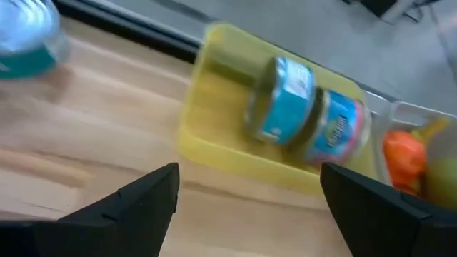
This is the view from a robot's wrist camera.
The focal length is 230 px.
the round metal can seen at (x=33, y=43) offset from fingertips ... left 7 inches, up 2 inches, forward 4 inches
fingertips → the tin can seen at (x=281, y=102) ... 4 inches
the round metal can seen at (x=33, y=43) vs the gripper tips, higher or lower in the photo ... higher
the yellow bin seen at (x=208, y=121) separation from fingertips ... 6 inches
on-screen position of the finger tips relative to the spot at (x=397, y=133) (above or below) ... below
